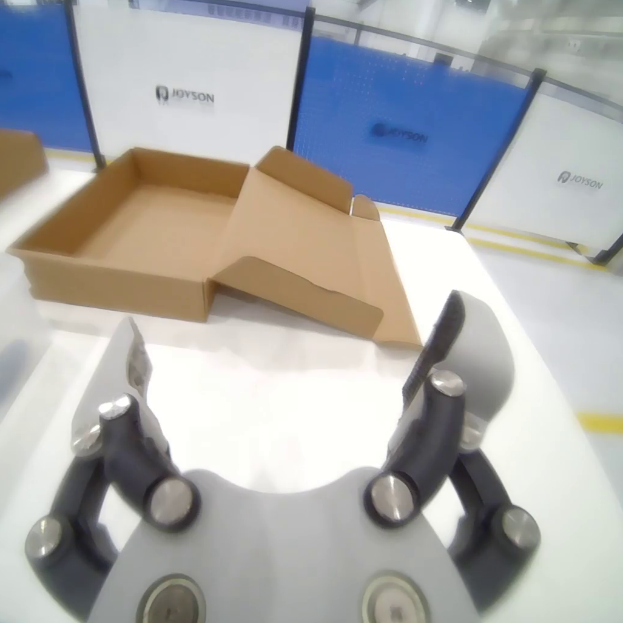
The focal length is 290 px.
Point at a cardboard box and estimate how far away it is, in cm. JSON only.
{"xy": [159, 228], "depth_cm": 45.6}
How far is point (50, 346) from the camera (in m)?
0.29
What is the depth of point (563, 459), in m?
0.28
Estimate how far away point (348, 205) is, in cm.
55.3
